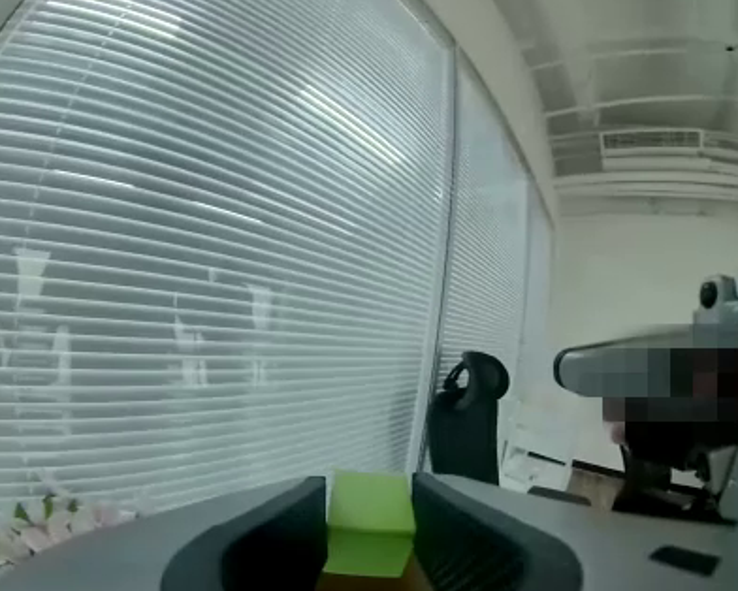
- If I'm looking through this camera, how far away is pixel (484, 441)? I need it in metres.
= 0.827
- What is the depth separation between pixel (142, 354) and pixel (377, 371), the farther of the two? I need it in metres.
= 0.360
- How far is pixel (473, 311) from where the picture was taken? I need it in metres.
= 1.065
- Please report the distance between the lens and pixel (334, 439). I need it in metres.
= 0.575
- What's the camera's distance to pixel (420, 185)? I need it in metres.
= 0.800
- distance camera pixel (358, 198)
I need it in metres.
= 0.630
- Using depth, how far is pixel (473, 311) from pixel (377, 371)? I need it in metres.
= 0.559
